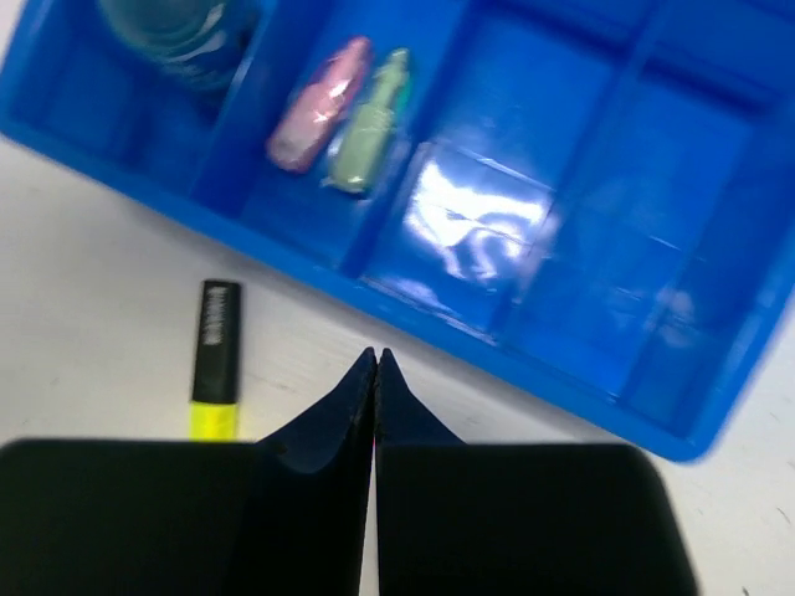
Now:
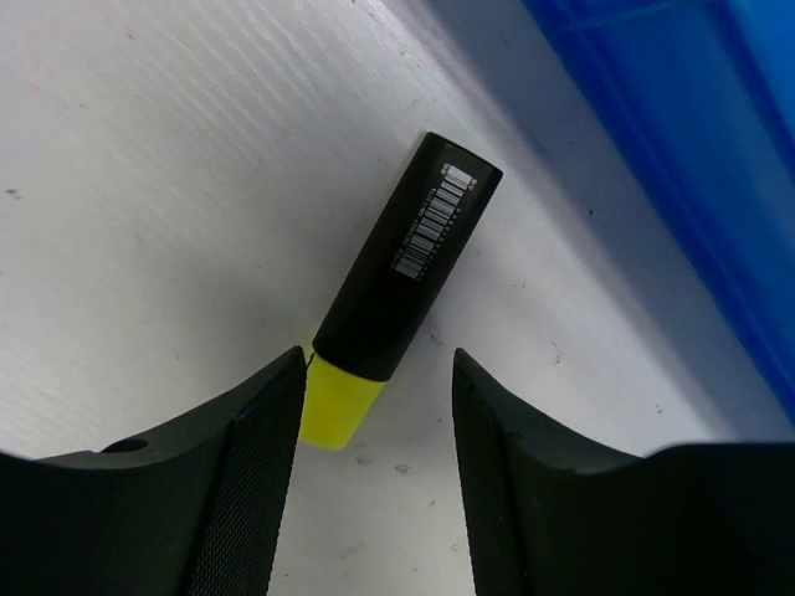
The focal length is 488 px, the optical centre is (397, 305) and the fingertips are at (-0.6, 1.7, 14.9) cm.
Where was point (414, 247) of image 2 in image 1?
[211, 329]
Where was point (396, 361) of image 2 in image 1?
[234, 392]
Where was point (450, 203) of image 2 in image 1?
[219, 302]
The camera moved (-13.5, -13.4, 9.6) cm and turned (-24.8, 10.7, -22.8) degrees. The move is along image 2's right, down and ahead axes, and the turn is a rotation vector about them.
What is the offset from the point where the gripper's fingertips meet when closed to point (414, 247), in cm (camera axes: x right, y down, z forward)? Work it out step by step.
In image 1: (211, 329)
Lens distortion: small
Corrected for the turn = (211, 329) rotated by (24.8, -10.7, 22.8) degrees = (122, -12)
Disparity in x = 122 - 414 = -292 px
Pixels from centre = 122 - 397 = -275 px
Depth = (focal length × move right - pixels from centre × move ahead) / disparity = (488 × (-13.5) - (-275) × 9.6) / (-292) = (-6588 - (-2640)) / (-292) = -3948 / (-292) = 13.5 cm
Right of the camera = (x - centre x) × depth / focal length = (414 - 397) × 13.5 / 488 = 0.5 cm
Down from the camera = (y - centre y) × depth / focal length = (247 - 305) × 13.5 / 488 = -1.6 cm
Offset = (right, down, depth) - fingertips = (0.5, -1.6, 13.5) - (-0.6, 1.7, 14.9) = (1.1, -3.3, -1.4) cm
Between the fingers? no
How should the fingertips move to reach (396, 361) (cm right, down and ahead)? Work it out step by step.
In image 1: (234, 392)
Lens distortion: small
Corrected for the turn = (234, 392) rotated by (24.8, -10.7, 22.8) degrees = (135, 78)
Disparity in y = 78 - 361 = -283 px
Pixels from centre = 78 - 305 = -227 px
Depth = (focal length × move down - pixels from centre × move ahead) / disparity = (488 × (-13.4) - (-227) × 9.6) / (-283) = (-6539.2 - (-2179.2)) / (-283) = -4360 / (-283) = 15.4 cm
Right of the camera = (x - centre x) × depth / focal length = (396 - 397) × 15.4 / 488 = 0.0 cm
Down from the camera = (y - centre y) × depth / focal length = (361 - 305) × 15.4 / 488 = 1.8 cm
Offset = (right, down, depth) - fingertips = (0.0, 1.8, 15.4) - (-0.6, 1.7, 14.9) = (0.6, 0.1, 0.5) cm
Between the fingers? yes
